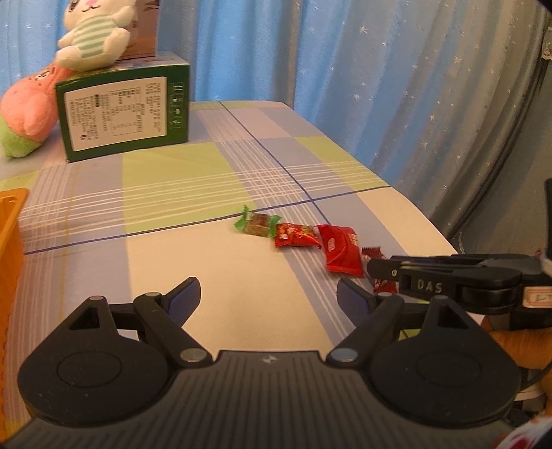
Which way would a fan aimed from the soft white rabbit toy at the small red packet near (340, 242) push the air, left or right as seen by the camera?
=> right
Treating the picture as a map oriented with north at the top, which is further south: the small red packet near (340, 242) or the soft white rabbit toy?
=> the small red packet
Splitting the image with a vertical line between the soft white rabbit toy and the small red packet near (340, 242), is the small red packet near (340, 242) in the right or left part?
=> right
